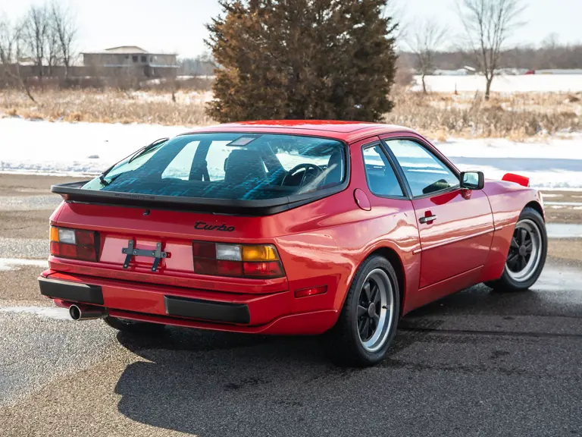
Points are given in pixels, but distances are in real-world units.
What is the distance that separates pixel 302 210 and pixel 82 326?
2.05 m

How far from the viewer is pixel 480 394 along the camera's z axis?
4.06 meters

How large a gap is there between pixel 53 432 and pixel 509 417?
7.05 ft

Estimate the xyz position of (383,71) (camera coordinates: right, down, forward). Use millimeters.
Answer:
(2302, -3666, 19453)

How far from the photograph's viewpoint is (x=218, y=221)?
12.9ft

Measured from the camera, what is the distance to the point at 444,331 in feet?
17.1

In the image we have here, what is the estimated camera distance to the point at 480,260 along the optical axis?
18.6 ft

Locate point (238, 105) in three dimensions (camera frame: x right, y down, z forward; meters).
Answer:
(-1.32, -2.83, 19.45)

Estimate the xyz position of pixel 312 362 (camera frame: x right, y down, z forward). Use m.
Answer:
(0.13, 0.84, 4.56)

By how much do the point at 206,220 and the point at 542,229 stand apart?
3.57 metres

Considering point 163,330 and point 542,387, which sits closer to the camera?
point 542,387

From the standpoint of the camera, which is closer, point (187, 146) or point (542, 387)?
point (542, 387)

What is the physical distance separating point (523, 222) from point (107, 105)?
105ft

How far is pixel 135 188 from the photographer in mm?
4379

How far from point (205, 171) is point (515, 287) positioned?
9.74 feet

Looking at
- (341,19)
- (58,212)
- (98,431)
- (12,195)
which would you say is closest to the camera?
(98,431)

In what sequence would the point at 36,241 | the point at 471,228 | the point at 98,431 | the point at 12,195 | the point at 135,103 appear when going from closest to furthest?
the point at 98,431, the point at 471,228, the point at 36,241, the point at 12,195, the point at 135,103

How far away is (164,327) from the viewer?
516 centimetres

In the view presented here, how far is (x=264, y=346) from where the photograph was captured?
4.83 metres

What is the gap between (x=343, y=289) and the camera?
13.7ft

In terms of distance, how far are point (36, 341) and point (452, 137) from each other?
20.4m

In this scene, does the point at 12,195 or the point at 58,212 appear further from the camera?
the point at 12,195

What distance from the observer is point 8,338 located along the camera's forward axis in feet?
16.3
